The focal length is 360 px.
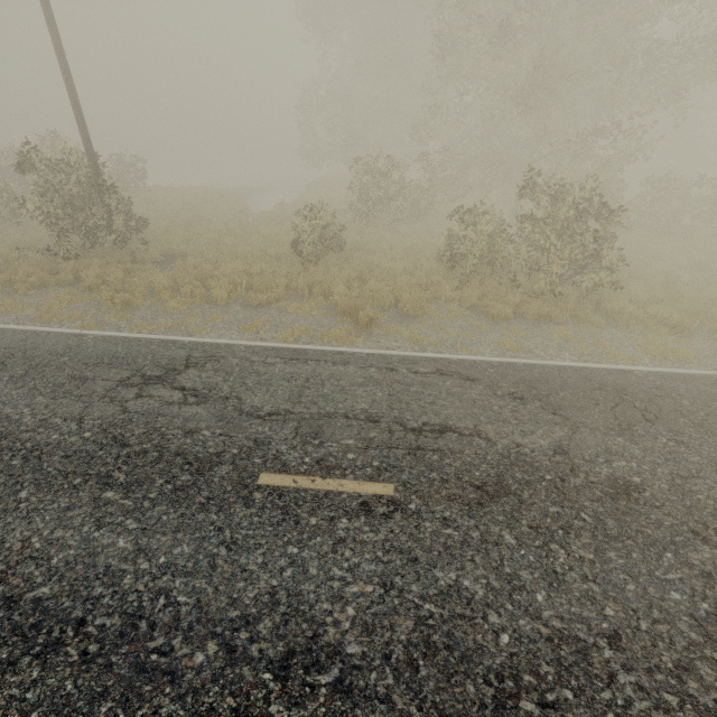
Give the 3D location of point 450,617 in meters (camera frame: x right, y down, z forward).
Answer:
(0.88, 2.47, 3.42)

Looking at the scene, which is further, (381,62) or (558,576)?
(381,62)

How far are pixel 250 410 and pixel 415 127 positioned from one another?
1983 centimetres

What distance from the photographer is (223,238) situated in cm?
1566

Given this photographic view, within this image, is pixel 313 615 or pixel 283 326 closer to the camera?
pixel 313 615

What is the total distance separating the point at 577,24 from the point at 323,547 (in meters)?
20.9

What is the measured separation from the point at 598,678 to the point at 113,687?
4078mm

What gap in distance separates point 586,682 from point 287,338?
23.2 feet

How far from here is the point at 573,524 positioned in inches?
167

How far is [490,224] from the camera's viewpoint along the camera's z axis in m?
11.3

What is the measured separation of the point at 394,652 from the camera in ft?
10.5

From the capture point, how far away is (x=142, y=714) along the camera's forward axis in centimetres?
283

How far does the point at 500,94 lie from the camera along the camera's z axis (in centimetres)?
1546

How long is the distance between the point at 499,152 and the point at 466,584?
70.2ft

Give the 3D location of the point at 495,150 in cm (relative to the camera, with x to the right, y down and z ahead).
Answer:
(732, -1109, 1912)

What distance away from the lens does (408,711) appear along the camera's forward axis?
287 centimetres

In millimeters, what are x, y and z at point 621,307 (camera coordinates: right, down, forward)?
(7168, -1391, 9781)

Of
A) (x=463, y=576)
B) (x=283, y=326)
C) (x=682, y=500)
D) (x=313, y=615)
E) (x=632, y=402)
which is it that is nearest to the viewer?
(x=313, y=615)

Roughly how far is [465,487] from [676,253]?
17.3 metres

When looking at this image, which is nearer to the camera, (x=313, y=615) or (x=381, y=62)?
(x=313, y=615)

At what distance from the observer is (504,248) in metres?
10.8

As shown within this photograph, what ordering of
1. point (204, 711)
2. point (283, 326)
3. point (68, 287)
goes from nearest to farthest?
point (204, 711) → point (283, 326) → point (68, 287)
